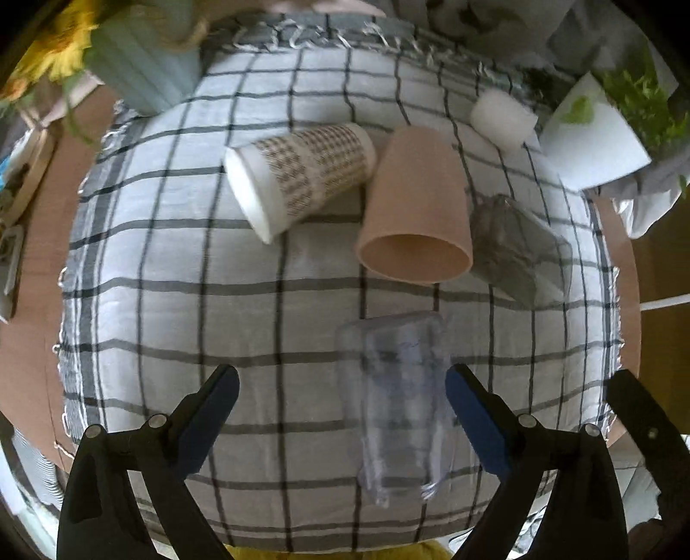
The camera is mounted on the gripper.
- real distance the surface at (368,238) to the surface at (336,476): 0.178 metres
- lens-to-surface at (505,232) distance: 0.162 metres
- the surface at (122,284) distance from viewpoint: 0.170 metres
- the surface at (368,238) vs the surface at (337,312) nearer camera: The surface at (368,238)
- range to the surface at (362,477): 0.174 metres
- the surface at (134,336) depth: 0.167 metres
